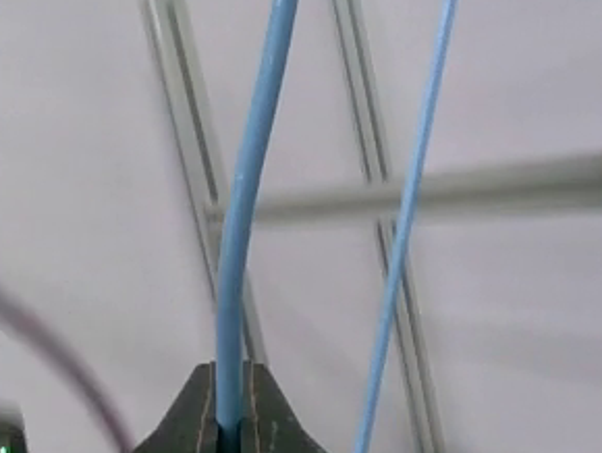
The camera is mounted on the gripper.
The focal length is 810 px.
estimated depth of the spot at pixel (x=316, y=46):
103.1 centimeters.
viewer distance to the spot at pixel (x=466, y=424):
107.7 centimeters.
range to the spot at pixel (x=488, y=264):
98.4 centimeters.
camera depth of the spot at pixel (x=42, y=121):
85.2 centimeters.
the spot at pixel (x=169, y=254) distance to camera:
93.0 centimeters.
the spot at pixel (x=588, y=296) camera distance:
87.3 centimeters.
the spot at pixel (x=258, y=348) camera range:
98.6 centimeters.
